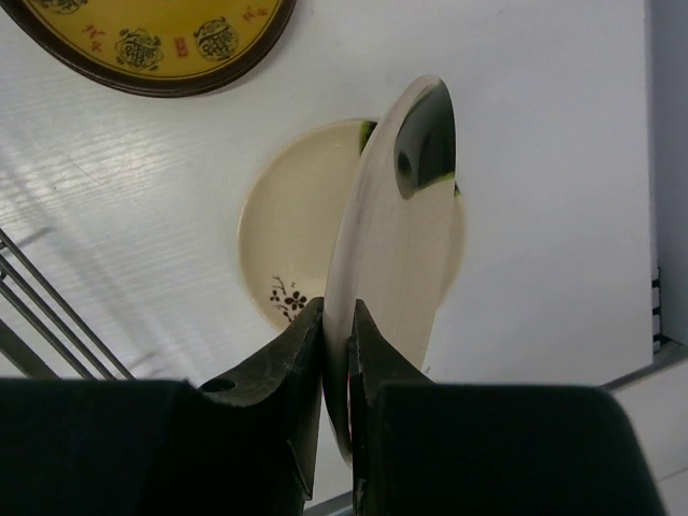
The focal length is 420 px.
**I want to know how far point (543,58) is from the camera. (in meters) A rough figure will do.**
0.28 m

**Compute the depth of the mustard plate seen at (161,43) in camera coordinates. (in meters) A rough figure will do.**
0.22 m

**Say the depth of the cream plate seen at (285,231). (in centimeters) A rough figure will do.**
27 cm

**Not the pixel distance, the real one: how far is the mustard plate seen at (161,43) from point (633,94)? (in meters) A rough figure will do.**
0.32 m

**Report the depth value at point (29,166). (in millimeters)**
227 mm

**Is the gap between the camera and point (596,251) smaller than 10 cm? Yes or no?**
No

